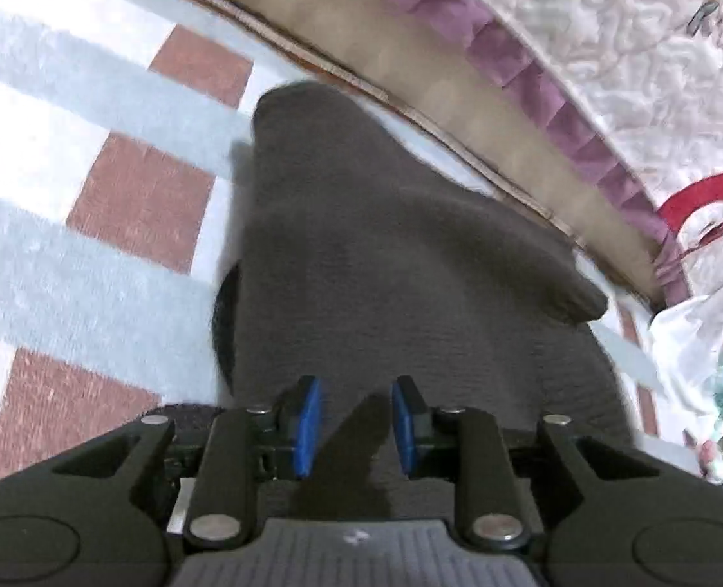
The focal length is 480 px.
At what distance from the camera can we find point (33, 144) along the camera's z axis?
0.199 meters

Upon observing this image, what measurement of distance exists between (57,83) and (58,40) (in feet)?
0.135

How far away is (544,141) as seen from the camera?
47.3 cm

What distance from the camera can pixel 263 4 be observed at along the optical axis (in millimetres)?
360

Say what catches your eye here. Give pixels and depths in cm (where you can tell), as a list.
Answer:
- checked blanket (26,149): 19.6 cm
- quilt (670,40): 34.4 cm
- grey garment (387,239)

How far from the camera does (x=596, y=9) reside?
33.5cm

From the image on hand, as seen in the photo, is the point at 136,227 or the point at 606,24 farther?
the point at 606,24

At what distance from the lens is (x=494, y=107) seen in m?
0.446

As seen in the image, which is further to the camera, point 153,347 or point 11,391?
point 153,347

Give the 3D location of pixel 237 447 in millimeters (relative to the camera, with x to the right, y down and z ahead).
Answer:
(-23, 29, 85)

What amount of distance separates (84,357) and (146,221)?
81mm

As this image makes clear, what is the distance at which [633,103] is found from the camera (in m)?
0.412

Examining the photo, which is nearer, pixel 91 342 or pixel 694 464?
pixel 91 342

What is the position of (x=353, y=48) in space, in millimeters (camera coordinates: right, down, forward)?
(-7, -223, 399)

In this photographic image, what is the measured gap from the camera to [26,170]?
0.193 metres

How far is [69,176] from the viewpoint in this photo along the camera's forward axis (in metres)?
0.208

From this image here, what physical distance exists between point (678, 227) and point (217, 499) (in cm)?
61.5

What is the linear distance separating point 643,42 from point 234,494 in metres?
0.485
